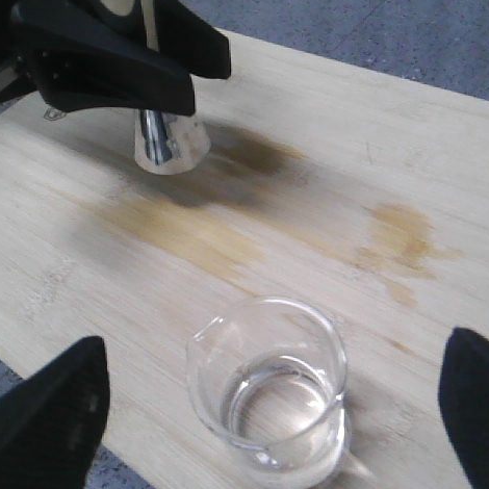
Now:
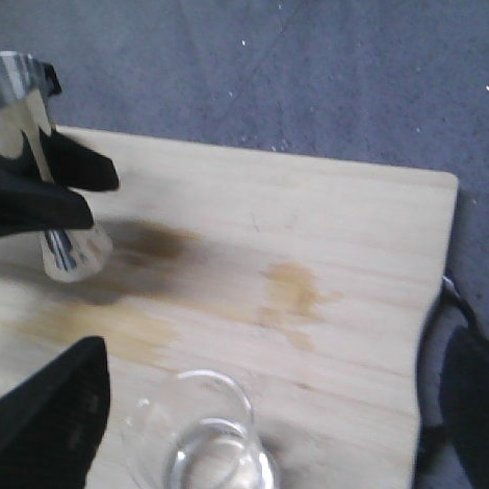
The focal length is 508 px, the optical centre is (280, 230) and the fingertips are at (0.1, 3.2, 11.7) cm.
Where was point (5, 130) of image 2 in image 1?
out of view
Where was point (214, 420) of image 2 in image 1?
[289, 356]
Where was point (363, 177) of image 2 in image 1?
out of view
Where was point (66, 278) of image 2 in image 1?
[154, 169]
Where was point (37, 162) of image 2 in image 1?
[146, 25]
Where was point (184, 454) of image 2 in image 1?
[248, 384]
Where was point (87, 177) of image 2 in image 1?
[198, 56]
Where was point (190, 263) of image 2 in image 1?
[288, 183]
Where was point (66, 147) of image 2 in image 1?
[179, 13]
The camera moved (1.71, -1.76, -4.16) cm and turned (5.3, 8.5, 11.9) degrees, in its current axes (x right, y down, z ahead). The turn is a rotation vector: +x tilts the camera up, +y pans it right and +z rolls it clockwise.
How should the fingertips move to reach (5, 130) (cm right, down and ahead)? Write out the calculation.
Same point in image 1: out of view, so can't triangulate
Estimated depth ≈ 22.2 cm
Right of the camera = (x - centre x) × depth / focal length = (5 - 280) × 22.2 / 508 = -12.0 cm
Down from the camera = (y - centre y) × depth / focal length = (130 - 230) × 22.2 / 508 = -4.4 cm
From the fingertips = (right, down, depth) - fingertips = (-12.0, -4.4, 22.2) - (0.1, 3.2, 11.7) = (-12.1, -7.6, 10.5) cm
Would the fingertips close on that exact spot? no
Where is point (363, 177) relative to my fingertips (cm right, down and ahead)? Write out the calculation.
Same point in image 1: out of view, so can't triangulate
Estimated depth ≈ 36.4 cm
Right of the camera = (x - centre x) × depth / focal length = (363 - 280) × 36.4 / 508 = 5.9 cm
Down from the camera = (y - centre y) × depth / focal length = (177 - 230) × 36.4 / 508 = -3.8 cm
From the fingertips = (right, down, depth) - fingertips = (5.9, -3.8, 36.4) - (0.1, 3.2, 11.7) = (5.8, -7.0, 24.7) cm
Would the fingertips close on that exact spot? no
